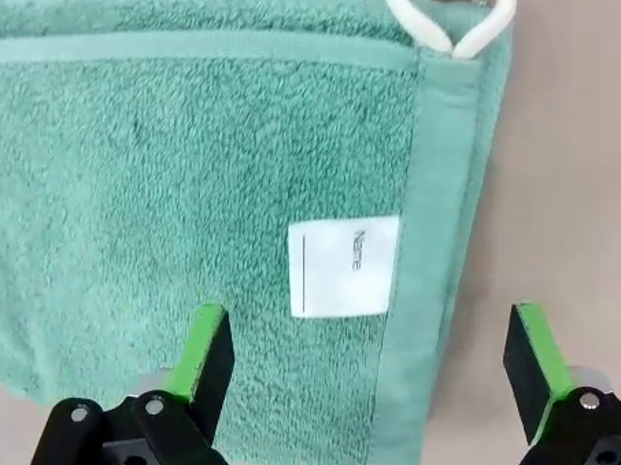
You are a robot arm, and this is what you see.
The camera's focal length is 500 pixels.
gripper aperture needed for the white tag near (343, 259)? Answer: ~0.032 m
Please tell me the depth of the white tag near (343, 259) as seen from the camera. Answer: ~0.146 m
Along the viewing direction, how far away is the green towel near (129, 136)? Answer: ~0.138 m
